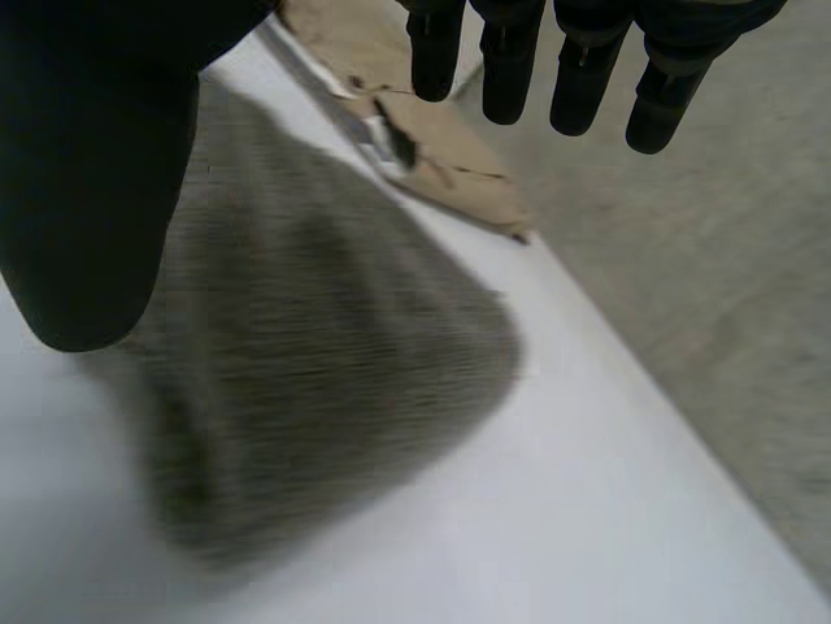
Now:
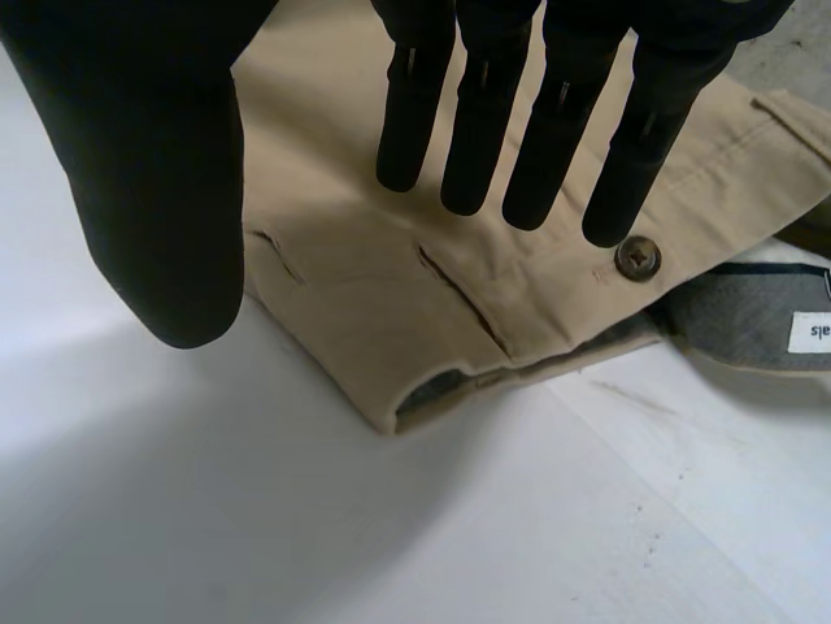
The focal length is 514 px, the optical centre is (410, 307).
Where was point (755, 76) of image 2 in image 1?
[803, 389]
